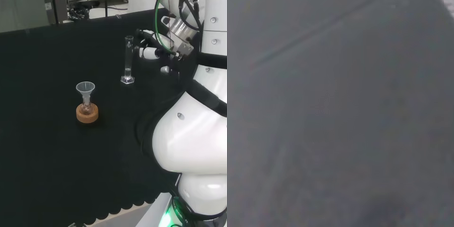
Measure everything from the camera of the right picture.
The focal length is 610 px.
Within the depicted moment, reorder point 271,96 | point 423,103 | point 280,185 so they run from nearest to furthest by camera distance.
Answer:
point 423,103
point 280,185
point 271,96

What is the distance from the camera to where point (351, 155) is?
33.2 cm

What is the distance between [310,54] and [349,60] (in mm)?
61

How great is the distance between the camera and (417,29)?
395 mm

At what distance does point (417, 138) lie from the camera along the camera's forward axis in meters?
0.30

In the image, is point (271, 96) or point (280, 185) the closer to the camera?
point (280, 185)

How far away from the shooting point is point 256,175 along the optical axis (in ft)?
1.27

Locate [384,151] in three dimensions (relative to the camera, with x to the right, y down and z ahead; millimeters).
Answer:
(22, 20, 315)

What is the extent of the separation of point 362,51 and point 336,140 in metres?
0.09

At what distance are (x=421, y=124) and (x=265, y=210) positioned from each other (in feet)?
0.34

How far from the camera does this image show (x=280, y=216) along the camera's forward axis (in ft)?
1.09

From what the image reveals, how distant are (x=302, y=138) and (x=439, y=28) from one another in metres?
0.11

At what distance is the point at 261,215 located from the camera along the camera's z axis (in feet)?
1.14

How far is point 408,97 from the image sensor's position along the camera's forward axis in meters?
0.34

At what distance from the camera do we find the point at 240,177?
0.40 meters

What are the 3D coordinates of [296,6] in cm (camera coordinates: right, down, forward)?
(-4.1, -10.2, 59.4)

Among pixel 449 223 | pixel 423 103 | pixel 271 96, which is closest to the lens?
pixel 449 223

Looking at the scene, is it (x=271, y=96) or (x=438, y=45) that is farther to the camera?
(x=271, y=96)

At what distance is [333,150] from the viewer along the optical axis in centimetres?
34.9

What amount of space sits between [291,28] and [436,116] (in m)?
0.28

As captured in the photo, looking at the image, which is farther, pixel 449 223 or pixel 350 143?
pixel 350 143

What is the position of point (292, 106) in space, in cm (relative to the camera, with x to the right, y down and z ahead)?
(-3.4, -0.5, 43.2)

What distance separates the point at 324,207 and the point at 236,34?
38.2cm
